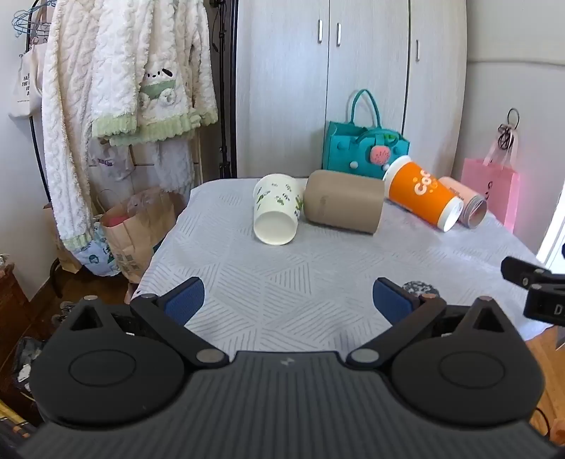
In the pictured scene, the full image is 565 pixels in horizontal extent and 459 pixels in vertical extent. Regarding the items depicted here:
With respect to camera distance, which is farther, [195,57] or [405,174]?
[195,57]

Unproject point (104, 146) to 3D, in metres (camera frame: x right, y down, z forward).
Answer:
(-0.769, -0.301, 0.898)

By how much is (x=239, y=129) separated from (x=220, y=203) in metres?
0.612

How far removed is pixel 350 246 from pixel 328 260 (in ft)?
0.141

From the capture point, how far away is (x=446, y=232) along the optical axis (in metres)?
0.368

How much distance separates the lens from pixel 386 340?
0.212 feet

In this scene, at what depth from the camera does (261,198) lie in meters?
0.326

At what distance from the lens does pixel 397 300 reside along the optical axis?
0.351ft

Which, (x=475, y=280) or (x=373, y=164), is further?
(x=373, y=164)

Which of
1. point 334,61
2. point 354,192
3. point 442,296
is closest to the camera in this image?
point 442,296

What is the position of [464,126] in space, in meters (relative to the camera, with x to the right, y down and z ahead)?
(0.864, -0.438, 1.005)

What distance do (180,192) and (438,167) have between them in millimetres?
1180

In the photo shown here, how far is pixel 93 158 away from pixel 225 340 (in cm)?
120.2

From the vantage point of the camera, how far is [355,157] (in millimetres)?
836

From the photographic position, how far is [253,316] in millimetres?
224

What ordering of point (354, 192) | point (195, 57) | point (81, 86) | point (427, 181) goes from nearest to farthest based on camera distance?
point (354, 192), point (427, 181), point (81, 86), point (195, 57)

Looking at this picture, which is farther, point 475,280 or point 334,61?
point 334,61

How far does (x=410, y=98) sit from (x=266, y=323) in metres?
1.074

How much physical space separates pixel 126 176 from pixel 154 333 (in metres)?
1.259

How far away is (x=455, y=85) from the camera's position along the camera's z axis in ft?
2.989

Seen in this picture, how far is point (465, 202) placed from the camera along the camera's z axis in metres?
0.373

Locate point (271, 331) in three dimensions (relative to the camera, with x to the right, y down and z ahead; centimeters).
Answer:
(-1.2, 9.7, 21.0)

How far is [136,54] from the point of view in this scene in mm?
448
